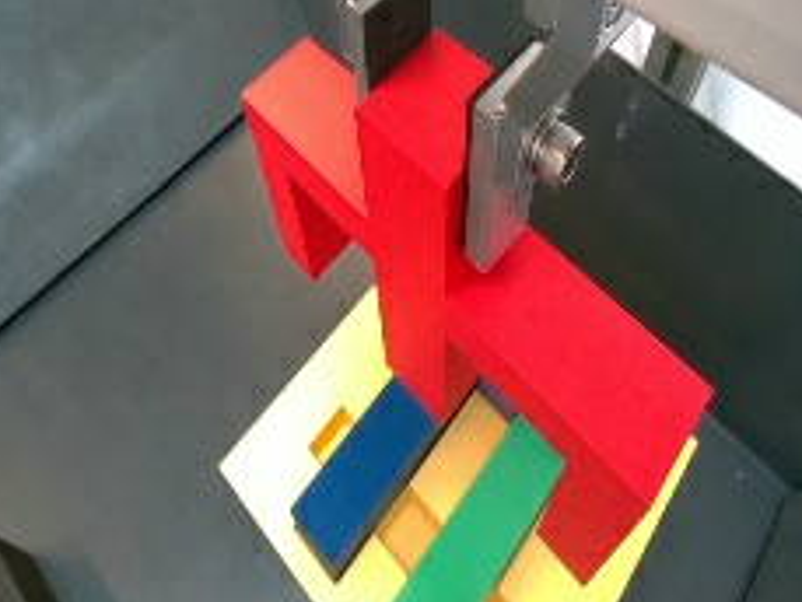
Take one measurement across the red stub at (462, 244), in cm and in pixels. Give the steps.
Actual size ≈ 15.5 cm
Edge pixels: (293, 54), (665, 473)
Apparent size = sqrt((665 - 293)^2 + (473 - 54)^2) = 560 px
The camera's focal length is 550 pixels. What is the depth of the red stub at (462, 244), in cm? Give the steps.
Depth = focal length * actual size / apparent size = 550 * 15.5 / 560 = 15.2 cm
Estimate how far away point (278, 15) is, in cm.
56.9
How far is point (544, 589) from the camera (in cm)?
33.3
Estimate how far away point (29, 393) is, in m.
0.436
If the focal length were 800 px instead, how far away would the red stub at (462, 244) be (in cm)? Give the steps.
Depth = focal length * actual size / apparent size = 800 * 15.5 / 560 = 22.1 cm
